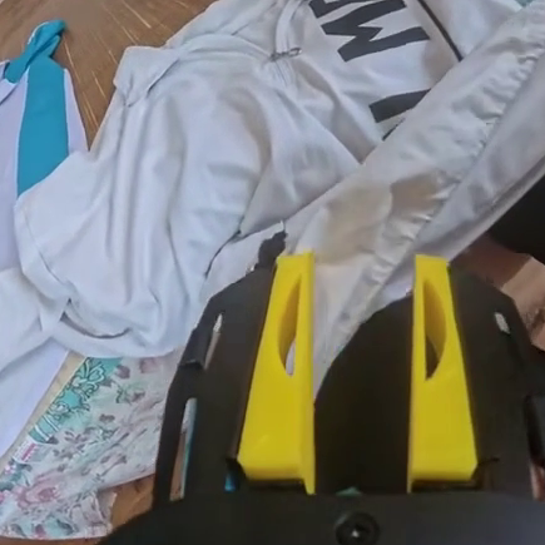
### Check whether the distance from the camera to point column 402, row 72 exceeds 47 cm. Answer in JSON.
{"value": false}

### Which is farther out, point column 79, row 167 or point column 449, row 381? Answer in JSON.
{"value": "point column 79, row 167"}

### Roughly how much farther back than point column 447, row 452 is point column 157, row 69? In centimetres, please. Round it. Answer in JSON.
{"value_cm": 27}

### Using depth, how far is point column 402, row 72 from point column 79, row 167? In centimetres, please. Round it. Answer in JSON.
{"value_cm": 29}

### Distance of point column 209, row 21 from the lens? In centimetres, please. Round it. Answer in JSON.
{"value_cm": 32}

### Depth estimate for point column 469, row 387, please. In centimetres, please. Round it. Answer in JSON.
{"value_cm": 7}

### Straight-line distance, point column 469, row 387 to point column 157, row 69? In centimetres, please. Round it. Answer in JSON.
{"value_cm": 39}

